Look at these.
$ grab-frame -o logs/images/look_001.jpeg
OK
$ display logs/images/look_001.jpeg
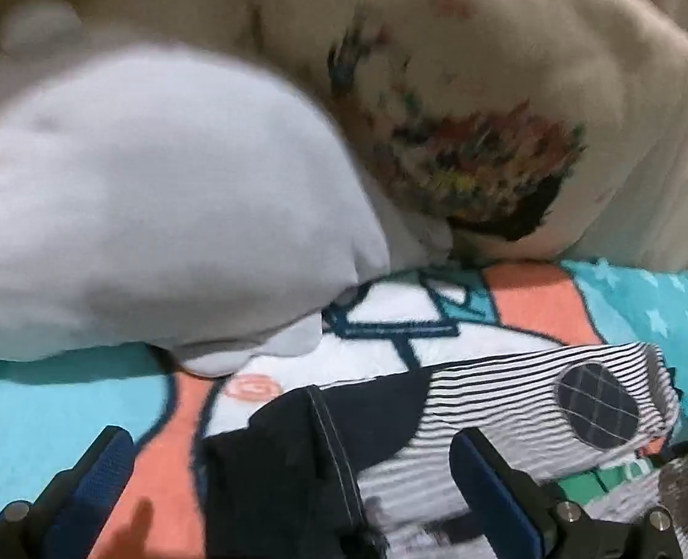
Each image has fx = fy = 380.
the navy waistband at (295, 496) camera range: 15.2 centimetres
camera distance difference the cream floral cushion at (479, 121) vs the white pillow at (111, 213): 6.3 centimetres
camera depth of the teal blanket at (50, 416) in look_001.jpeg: 17.4 centimetres
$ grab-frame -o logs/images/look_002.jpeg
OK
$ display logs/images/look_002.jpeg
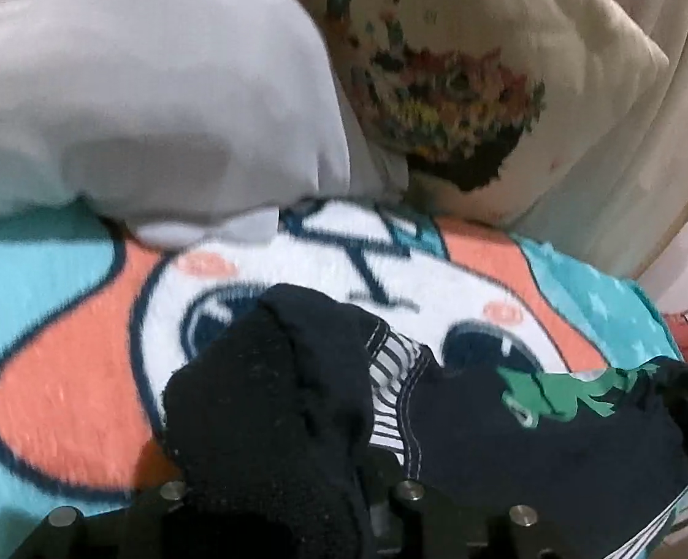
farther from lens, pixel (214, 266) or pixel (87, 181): pixel (214, 266)
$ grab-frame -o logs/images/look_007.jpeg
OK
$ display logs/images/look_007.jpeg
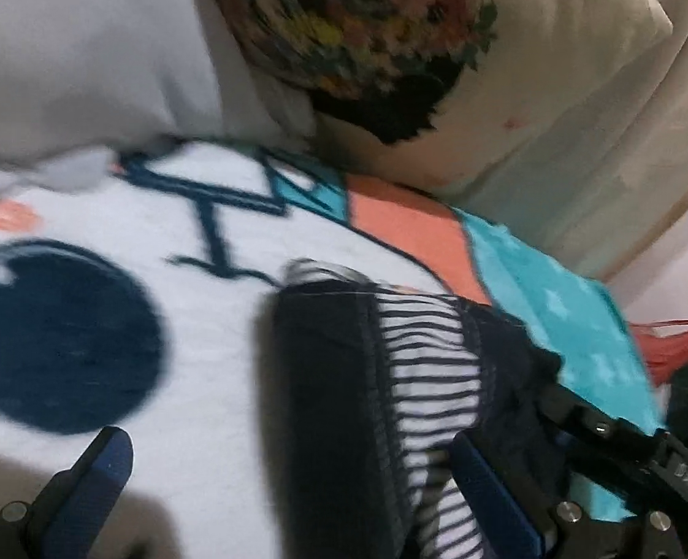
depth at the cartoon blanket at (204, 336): 15.3 centimetres
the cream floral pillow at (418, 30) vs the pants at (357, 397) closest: the pants
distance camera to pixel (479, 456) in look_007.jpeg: 9.0 centimetres
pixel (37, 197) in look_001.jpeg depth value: 13.1 centimetres
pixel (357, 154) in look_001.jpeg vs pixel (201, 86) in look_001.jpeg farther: pixel (357, 154) in look_001.jpeg
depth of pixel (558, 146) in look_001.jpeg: 22.4 centimetres
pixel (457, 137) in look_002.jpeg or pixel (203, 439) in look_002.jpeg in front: pixel (203, 439) in look_002.jpeg
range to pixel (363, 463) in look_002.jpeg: 9.9 centimetres
